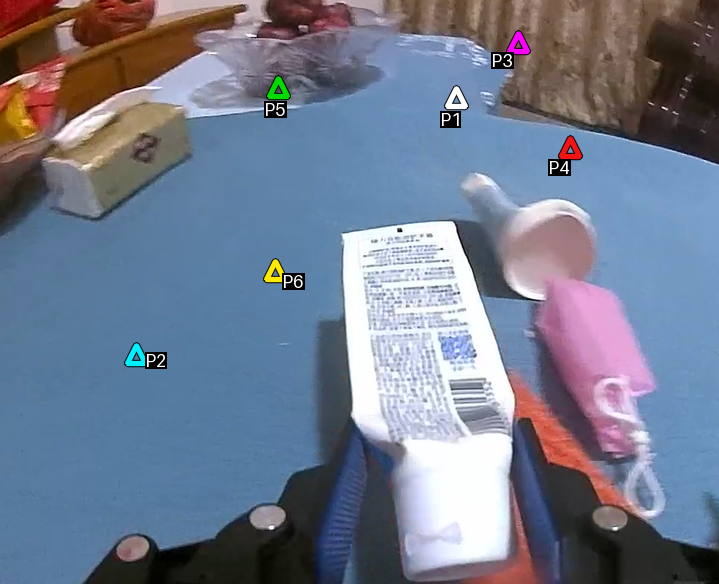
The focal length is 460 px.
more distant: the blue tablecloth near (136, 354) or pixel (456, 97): pixel (456, 97)
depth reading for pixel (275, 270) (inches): 10.5
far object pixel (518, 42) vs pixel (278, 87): pixel (518, 42)
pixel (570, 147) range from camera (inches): 14.4
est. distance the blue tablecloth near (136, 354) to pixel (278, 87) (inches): 16.3
